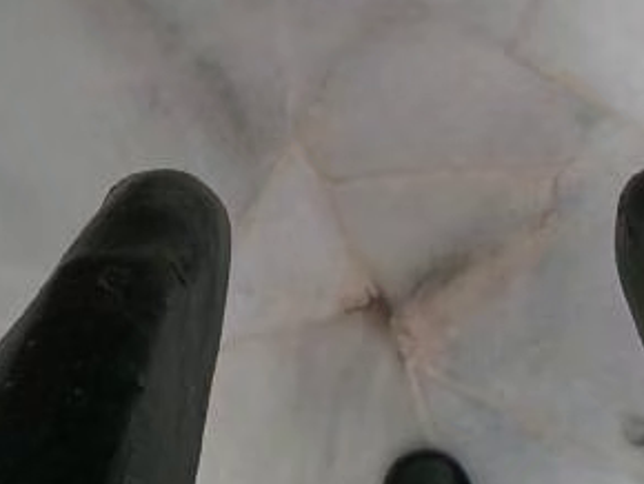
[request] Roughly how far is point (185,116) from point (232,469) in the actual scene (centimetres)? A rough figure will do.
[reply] 26 cm.
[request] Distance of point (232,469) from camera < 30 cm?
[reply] No.
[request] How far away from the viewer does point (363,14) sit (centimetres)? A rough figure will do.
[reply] 68 cm.
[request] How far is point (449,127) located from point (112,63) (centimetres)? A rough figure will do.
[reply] 26 cm.
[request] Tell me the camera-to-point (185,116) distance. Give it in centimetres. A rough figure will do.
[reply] 69 cm.
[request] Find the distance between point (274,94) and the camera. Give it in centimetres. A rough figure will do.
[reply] 68 cm.
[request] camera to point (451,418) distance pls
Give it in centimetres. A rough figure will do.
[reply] 66 cm.
